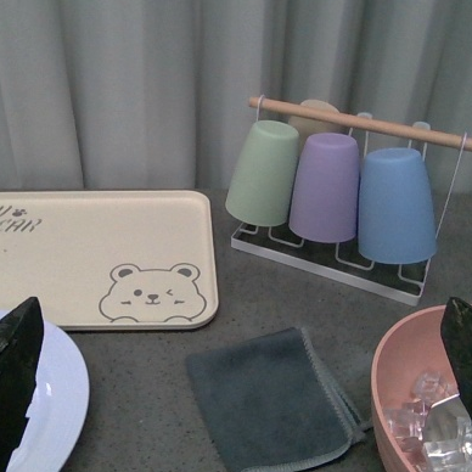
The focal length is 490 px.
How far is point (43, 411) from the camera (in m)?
0.39
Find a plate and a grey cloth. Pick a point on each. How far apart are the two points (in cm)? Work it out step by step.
Plate: at (65, 391), depth ≈ 40.4 cm
Grey cloth: at (271, 402), depth ≈ 41.6 cm
Offset in the image plane ≈ 17.6 cm
Depth offset = 41.6 − 40.4 = 1.2 cm
Straight-line distance = √(offset in the image plane² + depth offset²) = √(17.6² + 1.2²) = 17.6 cm
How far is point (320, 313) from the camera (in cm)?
52.5
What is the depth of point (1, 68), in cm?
64.6
